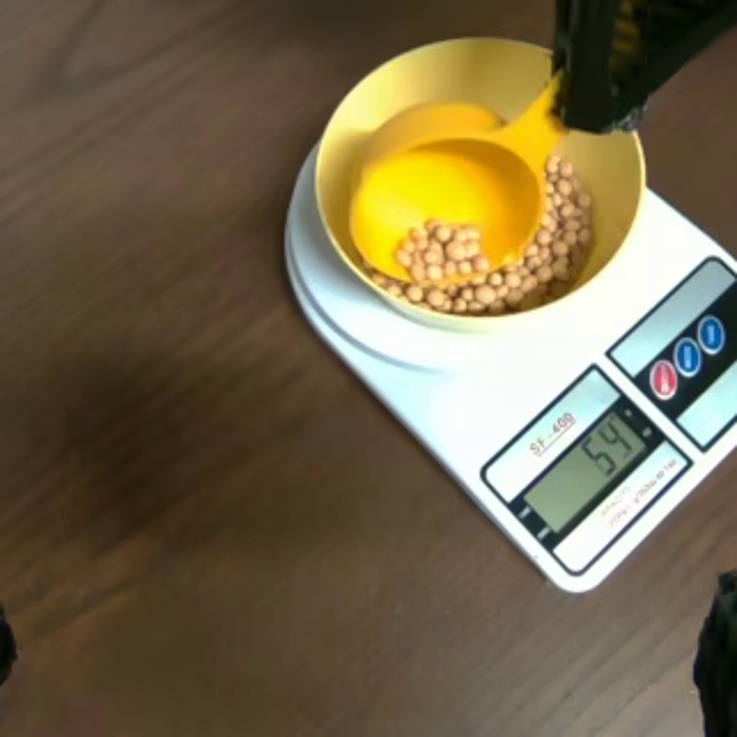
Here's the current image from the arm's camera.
Query: If the end effector travels 0.2 m straight along where it's pointed, does it stop short of the scale at pixel x=664, y=242? (Y/N)
Result: Y
Query: Which way to the scale at pixel x=664, y=242 from the tool tip, left or right?
Result: Right, no doubt.
